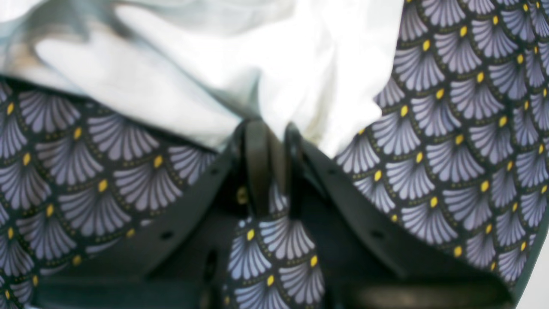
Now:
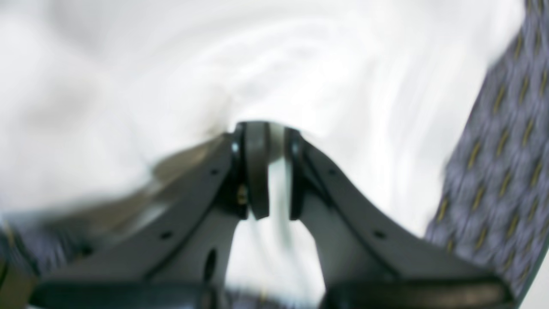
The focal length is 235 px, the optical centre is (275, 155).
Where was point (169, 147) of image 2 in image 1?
out of view
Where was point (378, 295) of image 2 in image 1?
on the gripper
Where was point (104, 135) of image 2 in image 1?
out of view
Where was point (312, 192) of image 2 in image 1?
on the gripper
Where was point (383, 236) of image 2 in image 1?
on the gripper
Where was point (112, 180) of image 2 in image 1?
out of view
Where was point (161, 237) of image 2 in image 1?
on the gripper
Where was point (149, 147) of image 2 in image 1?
out of view
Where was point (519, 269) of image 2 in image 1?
out of view
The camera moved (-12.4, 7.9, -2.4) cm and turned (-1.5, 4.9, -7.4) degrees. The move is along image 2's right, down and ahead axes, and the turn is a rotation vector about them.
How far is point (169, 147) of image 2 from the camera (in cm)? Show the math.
Match in image 1: out of view, so can't triangulate
Estimated depth ≈ 11.4 cm
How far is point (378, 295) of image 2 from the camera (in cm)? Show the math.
Match in image 1: it moves with the camera, so can't triangulate
Estimated depth ≈ 3.9 cm
